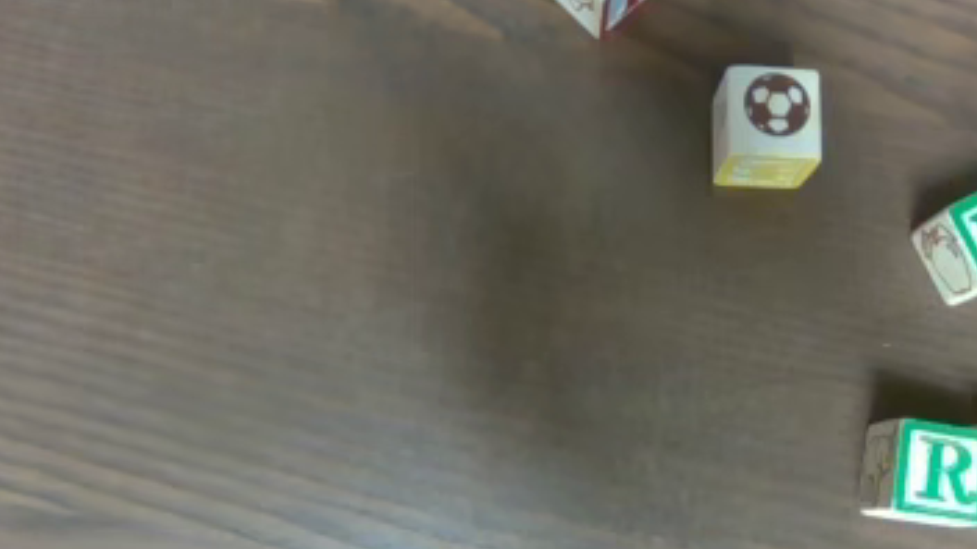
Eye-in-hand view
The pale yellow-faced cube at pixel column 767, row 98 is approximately 3.3 cm in width.
